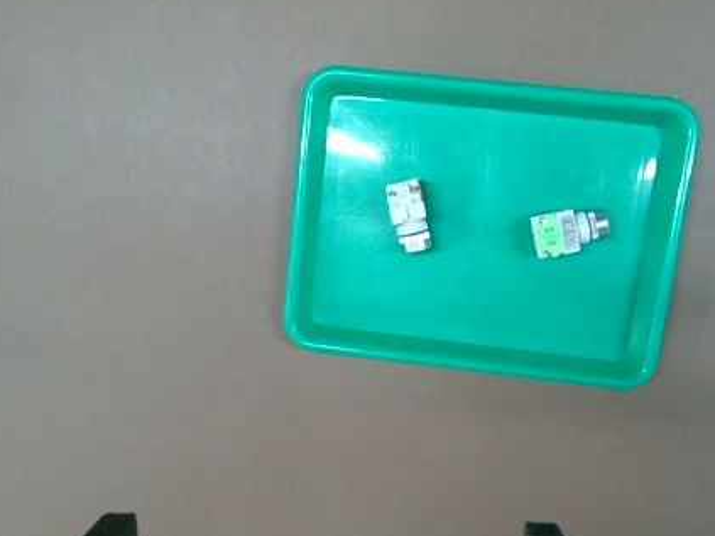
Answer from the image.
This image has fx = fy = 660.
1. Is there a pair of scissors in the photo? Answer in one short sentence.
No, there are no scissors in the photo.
2. How far is the green tray @ <469, 354> from me, looking through this camera?
The distance from the camera to the green tray @ <469, 354> is 0.598 metres.
3. Give the depth of the surface at <272, 281> relative to the camera.
In camera coordinates, the surface at <272, 281> has a depth of 0.626 metres.
4. Is the surface at <573, 220> less than 1 metre out from the lens?
yes
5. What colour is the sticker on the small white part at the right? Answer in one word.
Green
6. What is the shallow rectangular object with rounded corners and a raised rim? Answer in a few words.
A plastic tray
7. What's the spatial distance between the surface at <56, 225> and the green tray @ <469, 354>?
The surface at <56, 225> and the green tray @ <469, 354> are 0.415 metres apart.
